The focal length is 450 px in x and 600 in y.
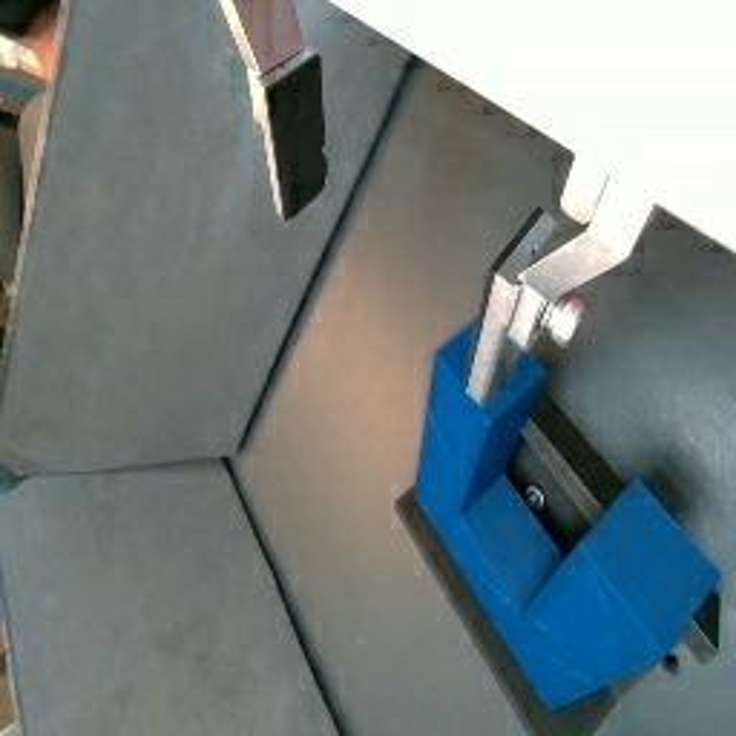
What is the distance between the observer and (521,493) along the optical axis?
0.238 meters

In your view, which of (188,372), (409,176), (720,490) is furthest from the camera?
(188,372)

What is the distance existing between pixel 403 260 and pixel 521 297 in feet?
0.634

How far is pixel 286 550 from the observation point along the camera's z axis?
1.204 feet

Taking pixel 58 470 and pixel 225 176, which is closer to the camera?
pixel 225 176

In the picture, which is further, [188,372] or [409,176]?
[188,372]

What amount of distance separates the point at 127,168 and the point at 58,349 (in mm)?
141

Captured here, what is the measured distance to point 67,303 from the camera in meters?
0.362

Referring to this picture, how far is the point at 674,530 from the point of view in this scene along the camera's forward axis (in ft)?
0.460

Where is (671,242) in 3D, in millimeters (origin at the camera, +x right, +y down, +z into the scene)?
(141, -43, 202)

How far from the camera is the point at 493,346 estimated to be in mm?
120

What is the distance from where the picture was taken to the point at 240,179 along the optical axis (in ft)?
1.048

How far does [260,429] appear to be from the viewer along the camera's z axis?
1.279ft

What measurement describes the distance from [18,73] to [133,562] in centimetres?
194.9

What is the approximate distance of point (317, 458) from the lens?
1.133ft

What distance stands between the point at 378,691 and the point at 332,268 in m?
0.227

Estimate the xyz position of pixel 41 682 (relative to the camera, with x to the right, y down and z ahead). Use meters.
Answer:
(-0.248, 0.184, 0.346)

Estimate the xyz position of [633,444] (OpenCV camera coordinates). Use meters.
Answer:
(0.130, 0.027, 0.211)

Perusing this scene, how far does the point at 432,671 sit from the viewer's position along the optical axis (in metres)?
0.279

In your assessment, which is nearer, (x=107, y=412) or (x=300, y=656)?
(x=300, y=656)

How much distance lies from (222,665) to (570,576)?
0.288 m

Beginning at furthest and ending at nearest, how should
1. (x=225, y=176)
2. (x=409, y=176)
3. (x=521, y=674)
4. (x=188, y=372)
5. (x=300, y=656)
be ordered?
1. (x=188, y=372)
2. (x=300, y=656)
3. (x=225, y=176)
4. (x=409, y=176)
5. (x=521, y=674)

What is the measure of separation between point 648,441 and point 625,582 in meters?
0.095
